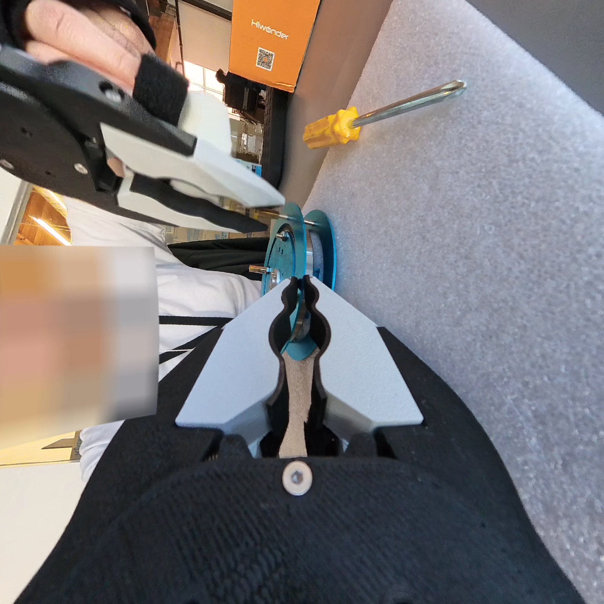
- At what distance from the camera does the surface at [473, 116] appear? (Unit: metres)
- 0.077 metres
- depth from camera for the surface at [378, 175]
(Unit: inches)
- 4.8 inches
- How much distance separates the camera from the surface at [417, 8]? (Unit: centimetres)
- 10.8 centimetres
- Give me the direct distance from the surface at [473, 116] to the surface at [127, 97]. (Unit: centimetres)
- 14.2 centimetres
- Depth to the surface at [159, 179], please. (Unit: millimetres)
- 172 millimetres
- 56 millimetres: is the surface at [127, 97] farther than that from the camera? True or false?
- true
